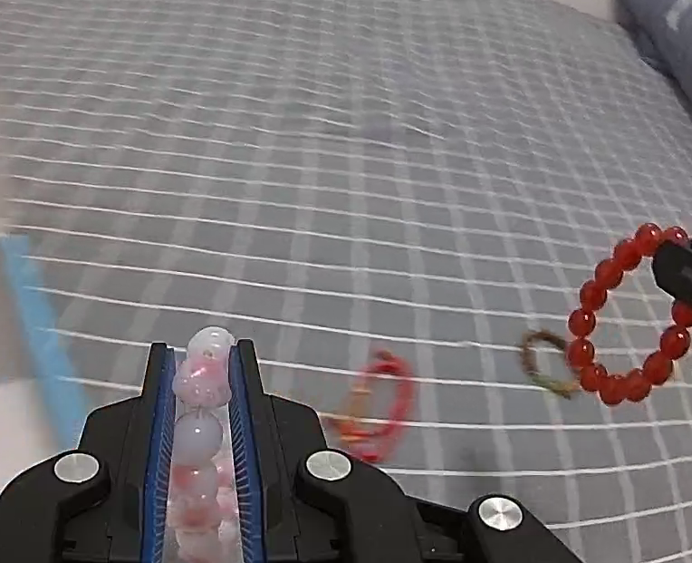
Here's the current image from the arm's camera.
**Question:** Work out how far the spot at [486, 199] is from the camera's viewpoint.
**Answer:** The depth is 58 cm.

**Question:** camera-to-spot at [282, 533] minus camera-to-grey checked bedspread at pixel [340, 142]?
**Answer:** Close to -54 cm.

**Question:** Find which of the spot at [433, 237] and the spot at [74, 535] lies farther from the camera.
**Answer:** My answer is the spot at [433, 237].

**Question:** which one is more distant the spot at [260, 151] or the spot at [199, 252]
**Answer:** Farther: the spot at [260, 151]

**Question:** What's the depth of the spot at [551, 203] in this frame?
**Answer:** Around 61 cm.

